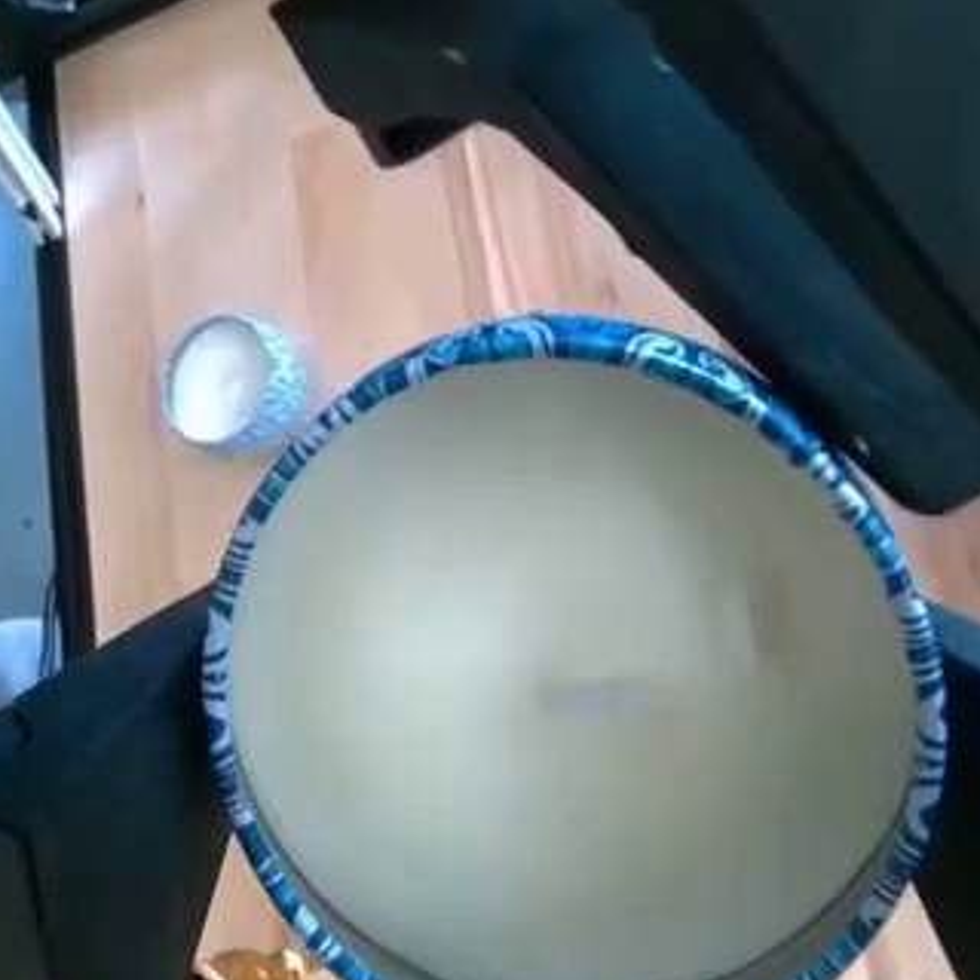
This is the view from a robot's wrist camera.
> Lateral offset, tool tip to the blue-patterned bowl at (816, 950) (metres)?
Right by 0.019 m.
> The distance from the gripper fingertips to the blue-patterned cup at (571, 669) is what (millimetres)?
Around 18 mm.
